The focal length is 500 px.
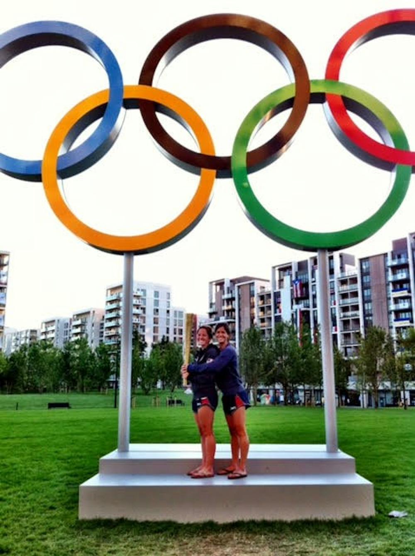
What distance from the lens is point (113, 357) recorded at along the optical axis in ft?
189

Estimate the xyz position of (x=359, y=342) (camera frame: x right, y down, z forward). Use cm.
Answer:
(1394, 595, 4584)

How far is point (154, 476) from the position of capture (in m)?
6.37

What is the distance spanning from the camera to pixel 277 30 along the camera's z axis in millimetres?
7848

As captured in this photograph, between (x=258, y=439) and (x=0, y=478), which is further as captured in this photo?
(x=258, y=439)

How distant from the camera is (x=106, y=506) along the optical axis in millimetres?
5859

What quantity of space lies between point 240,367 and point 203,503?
40.2m

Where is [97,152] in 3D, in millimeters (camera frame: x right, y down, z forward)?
(-1683, -1928, 7652)

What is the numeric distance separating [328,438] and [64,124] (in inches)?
239

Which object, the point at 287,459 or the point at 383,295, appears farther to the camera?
the point at 383,295

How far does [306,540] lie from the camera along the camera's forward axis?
5316 mm

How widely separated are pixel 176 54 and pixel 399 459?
8785mm

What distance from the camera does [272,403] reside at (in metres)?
56.8

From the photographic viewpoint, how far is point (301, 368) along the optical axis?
1714 inches

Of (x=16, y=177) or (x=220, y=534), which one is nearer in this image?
(x=220, y=534)

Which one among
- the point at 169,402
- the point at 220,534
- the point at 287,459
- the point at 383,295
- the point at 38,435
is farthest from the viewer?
the point at 383,295

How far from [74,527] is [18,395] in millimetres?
48451

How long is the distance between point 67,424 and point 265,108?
1339 centimetres

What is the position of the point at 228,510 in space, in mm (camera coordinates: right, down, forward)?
(244, 2707, 5812)

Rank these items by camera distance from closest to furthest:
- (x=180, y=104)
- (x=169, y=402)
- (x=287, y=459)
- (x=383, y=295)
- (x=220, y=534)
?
(x=220, y=534), (x=287, y=459), (x=180, y=104), (x=169, y=402), (x=383, y=295)

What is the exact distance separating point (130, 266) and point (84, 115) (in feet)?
8.14

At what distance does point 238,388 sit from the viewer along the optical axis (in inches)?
254

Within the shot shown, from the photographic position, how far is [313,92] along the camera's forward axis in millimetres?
7797
